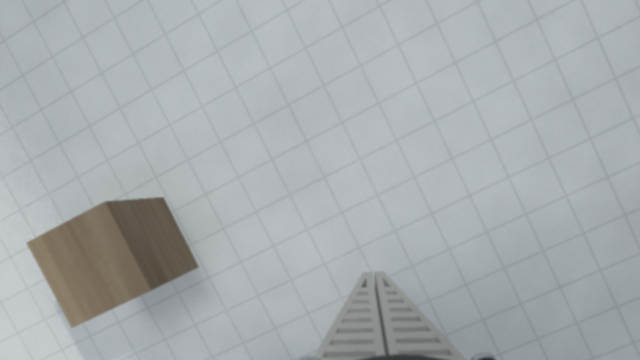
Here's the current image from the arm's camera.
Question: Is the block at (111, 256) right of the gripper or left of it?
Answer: left

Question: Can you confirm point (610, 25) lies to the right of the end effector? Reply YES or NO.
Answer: YES

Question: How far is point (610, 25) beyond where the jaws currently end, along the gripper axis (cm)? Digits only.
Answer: 3.7

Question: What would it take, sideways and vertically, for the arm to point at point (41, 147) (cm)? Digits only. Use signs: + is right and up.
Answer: [-13.1, 3.7]

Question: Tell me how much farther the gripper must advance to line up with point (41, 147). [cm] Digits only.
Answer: 4.3

